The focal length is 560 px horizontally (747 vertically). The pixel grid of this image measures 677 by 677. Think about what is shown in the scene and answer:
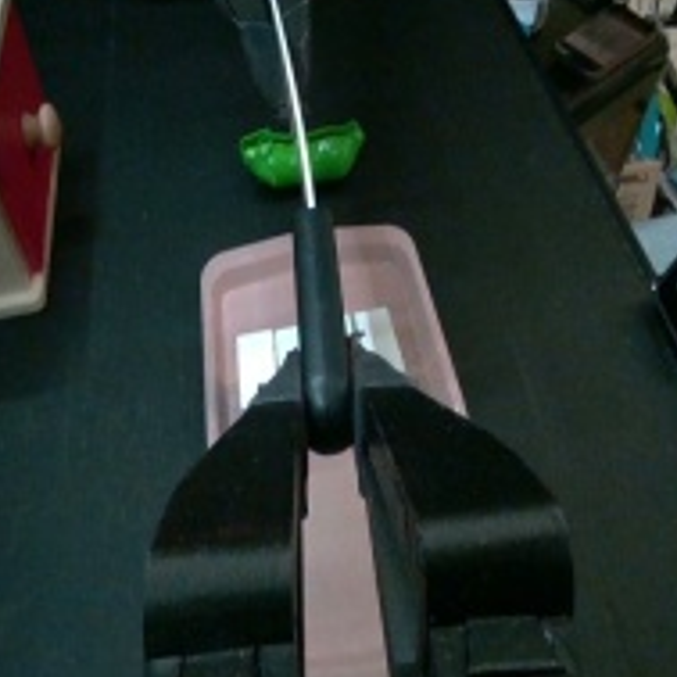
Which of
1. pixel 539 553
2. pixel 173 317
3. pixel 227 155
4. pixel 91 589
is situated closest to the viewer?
pixel 539 553

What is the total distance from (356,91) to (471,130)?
0.104 meters

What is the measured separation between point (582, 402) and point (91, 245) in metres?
0.342

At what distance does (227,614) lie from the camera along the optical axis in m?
0.072

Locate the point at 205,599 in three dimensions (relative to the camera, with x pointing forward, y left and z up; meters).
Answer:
(0.072, 0.017, -0.025)

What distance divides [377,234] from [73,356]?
0.213 m

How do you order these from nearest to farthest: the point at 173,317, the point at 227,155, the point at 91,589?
the point at 91,589
the point at 173,317
the point at 227,155

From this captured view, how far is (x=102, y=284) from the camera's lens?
384 millimetres

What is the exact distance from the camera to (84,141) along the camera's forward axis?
45.2 cm

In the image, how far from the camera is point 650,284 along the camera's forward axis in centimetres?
39.7

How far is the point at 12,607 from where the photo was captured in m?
0.284

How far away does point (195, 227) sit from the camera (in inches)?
16.24

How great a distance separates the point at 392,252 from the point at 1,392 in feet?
0.861

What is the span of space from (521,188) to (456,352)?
5.46 inches

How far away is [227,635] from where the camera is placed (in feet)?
0.237

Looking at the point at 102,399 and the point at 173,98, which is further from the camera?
the point at 173,98

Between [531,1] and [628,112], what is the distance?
8.93 inches

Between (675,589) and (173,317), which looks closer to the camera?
(675,589)

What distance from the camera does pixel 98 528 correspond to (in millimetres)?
304

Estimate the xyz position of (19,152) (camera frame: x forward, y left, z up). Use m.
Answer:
(0.358, 0.212, 0.093)

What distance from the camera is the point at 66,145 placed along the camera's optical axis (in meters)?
0.450

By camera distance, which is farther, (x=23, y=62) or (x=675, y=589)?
(x=23, y=62)

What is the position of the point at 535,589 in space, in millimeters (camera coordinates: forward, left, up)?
(75, -25, -24)
